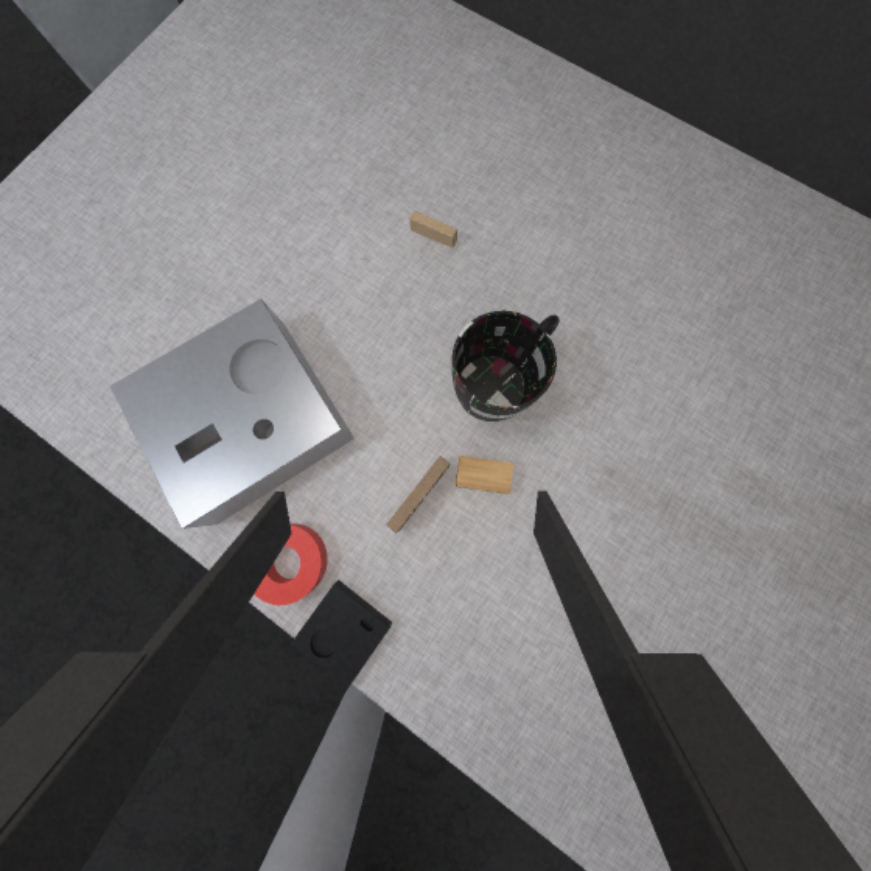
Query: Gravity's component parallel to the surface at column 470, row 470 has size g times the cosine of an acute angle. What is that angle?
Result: About 90°
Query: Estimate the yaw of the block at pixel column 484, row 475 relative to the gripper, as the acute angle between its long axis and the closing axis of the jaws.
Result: About 8°
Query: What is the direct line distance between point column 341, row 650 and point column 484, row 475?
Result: About 200 millimetres
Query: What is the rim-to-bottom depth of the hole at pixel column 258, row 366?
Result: About 7 millimetres
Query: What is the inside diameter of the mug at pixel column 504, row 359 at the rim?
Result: About 79 millimetres
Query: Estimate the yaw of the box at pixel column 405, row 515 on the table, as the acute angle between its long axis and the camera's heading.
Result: About 43°
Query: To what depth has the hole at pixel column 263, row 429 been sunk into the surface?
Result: About 25 millimetres
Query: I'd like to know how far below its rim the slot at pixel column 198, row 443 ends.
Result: About 29 millimetres
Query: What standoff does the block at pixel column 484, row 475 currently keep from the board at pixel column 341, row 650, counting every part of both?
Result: About 135 millimetres
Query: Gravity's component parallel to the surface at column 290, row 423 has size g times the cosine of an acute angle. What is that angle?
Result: About 90°
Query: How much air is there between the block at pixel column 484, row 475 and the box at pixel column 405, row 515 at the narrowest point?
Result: About 8 millimetres
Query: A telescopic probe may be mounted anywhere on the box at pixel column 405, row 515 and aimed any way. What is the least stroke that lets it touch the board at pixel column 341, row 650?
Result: About 70 millimetres
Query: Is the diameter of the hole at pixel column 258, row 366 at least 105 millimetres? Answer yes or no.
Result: No
